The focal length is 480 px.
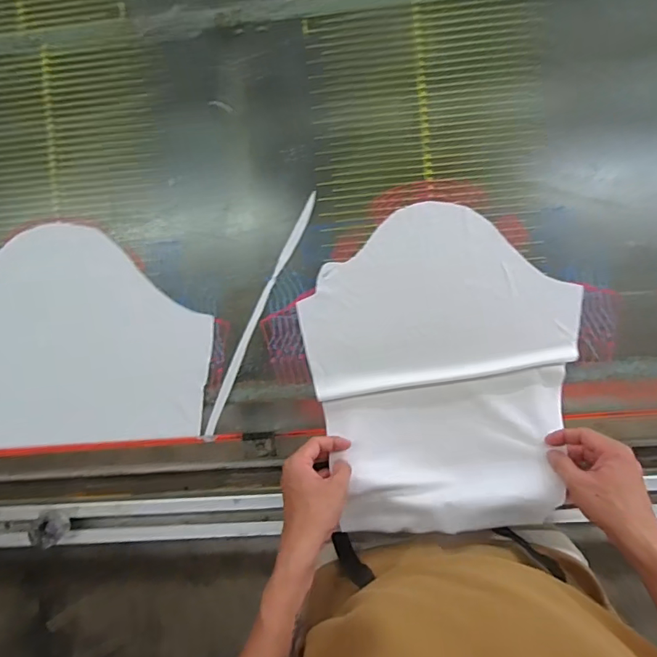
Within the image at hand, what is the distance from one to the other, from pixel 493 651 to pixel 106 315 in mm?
817

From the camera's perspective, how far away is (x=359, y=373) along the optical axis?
24.16 inches

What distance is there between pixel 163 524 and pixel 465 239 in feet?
1.811

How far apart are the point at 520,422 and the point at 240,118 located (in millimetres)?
534

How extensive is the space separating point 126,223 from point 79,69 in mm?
223

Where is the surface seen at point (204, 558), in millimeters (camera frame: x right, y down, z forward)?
(-377, 700, 1448)

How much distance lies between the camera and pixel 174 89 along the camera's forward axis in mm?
635

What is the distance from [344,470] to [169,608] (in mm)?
1351

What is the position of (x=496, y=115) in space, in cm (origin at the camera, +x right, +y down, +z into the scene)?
(21.3, -27.1, 60.6)

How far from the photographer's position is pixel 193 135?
63.3 cm

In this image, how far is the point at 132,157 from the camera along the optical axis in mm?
635

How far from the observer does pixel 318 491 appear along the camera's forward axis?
1.682 feet

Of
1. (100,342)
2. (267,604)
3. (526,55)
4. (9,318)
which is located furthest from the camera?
(100,342)

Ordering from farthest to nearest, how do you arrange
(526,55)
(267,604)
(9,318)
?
1. (9,318)
2. (526,55)
3. (267,604)

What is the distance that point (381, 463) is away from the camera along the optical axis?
0.587 metres

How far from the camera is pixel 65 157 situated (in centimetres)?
64.0

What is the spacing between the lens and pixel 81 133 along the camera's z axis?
0.640 metres

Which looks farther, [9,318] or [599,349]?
[9,318]

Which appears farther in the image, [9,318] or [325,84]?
[9,318]

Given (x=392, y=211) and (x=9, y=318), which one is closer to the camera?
(x=392, y=211)

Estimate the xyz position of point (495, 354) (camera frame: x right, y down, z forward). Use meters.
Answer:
(0.215, 0.033, 0.613)

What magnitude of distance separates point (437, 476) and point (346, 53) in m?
0.550

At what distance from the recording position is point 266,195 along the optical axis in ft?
2.071
